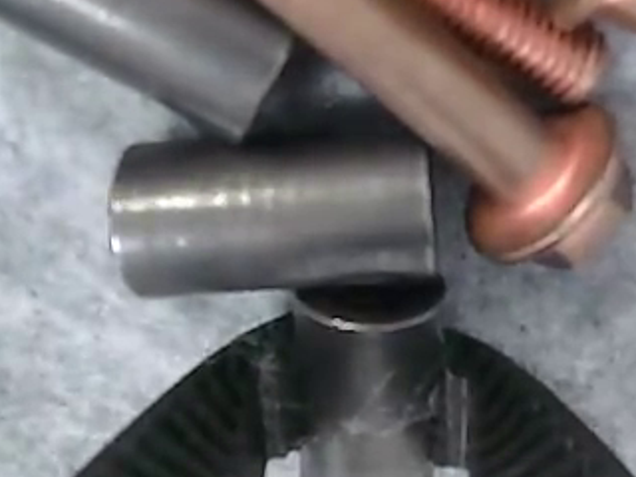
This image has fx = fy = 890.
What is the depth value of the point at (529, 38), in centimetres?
9.2
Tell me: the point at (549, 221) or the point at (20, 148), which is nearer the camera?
point at (549, 221)
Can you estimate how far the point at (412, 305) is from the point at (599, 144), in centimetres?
2.9
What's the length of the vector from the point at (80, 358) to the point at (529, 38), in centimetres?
7.6
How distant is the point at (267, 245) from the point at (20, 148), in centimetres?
3.5
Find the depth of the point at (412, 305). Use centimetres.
10.5
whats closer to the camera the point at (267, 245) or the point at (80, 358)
point at (267, 245)
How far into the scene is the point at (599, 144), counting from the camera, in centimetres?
9.3
